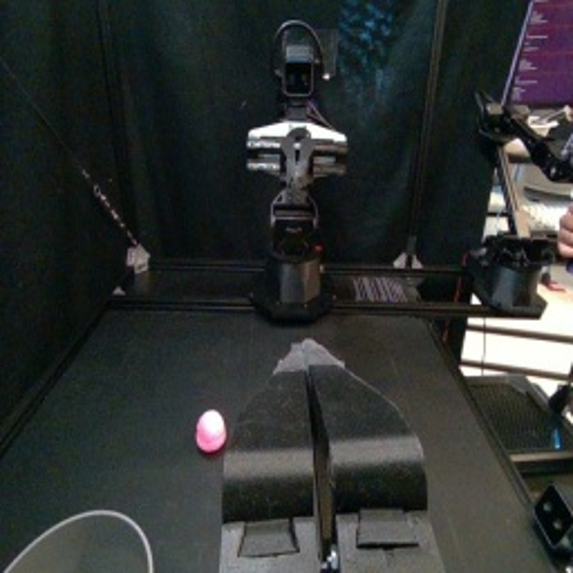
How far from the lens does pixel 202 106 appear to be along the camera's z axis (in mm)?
935

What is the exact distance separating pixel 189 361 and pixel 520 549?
540 mm

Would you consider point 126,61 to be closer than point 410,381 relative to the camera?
No

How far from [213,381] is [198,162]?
21.31 inches

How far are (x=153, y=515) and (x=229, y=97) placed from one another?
0.77m

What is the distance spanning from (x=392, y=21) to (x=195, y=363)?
2.540ft

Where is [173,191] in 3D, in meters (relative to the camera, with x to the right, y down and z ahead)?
(-0.324, -0.204, 1.002)

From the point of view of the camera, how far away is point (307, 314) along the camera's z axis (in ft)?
2.46

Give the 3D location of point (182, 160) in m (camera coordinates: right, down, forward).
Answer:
(-0.291, -0.265, 0.976)

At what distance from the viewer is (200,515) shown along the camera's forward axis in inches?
16.89

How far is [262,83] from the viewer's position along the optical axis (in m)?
0.92

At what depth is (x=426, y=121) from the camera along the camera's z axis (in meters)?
0.92

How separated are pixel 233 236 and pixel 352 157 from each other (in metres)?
0.38

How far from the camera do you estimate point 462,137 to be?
94.5 cm

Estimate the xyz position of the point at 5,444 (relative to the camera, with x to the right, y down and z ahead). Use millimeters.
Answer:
(-417, 175, 515)

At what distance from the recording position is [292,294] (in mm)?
764

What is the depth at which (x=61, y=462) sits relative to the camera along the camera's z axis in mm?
497

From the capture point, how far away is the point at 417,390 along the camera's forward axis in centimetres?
60.7

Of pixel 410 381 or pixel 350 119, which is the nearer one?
pixel 410 381

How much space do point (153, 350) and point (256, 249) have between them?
16.82 inches

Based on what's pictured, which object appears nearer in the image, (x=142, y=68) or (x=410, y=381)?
(x=410, y=381)
